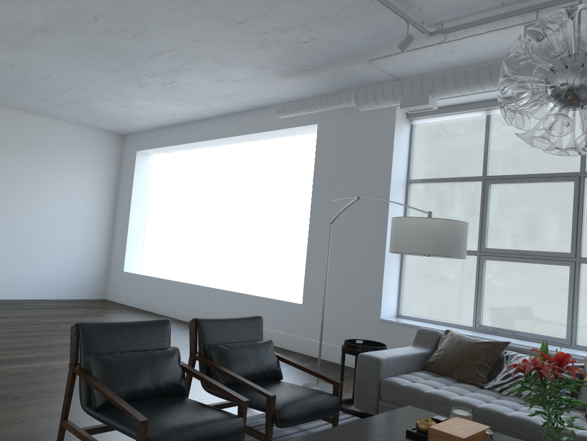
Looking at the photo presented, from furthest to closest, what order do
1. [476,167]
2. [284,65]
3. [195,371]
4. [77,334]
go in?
1. [476,167]
2. [284,65]
3. [195,371]
4. [77,334]

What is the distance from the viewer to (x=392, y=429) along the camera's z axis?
248cm

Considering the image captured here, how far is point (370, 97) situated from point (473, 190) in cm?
1295

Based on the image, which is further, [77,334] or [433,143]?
[433,143]

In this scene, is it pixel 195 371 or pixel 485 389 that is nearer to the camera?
pixel 195 371

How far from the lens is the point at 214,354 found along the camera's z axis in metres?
3.47

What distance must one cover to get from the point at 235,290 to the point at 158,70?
10.5ft

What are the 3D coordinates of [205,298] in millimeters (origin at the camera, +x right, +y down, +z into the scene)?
(-1332, 1184, 7694)

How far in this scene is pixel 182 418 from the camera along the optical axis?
261 centimetres

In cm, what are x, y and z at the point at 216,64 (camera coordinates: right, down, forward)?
(-85, -174, 565)

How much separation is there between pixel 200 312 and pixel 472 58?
16.9 feet

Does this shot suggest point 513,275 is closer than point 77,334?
No

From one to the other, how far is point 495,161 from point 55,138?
46.7ft

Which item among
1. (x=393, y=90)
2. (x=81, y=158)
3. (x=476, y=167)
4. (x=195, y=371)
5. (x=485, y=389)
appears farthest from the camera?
(x=476, y=167)

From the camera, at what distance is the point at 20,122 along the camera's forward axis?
8.73 m

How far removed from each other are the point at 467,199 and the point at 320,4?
14.0 meters

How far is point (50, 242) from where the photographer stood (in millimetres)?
9122

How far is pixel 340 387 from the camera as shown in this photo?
3.44m

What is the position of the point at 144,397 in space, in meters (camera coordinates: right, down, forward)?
(-0.87, 1.03, 2.96)

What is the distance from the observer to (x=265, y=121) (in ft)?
23.5

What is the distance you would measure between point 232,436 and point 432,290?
46.7ft

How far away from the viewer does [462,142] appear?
17751 mm

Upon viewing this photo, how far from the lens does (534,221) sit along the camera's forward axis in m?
17.3
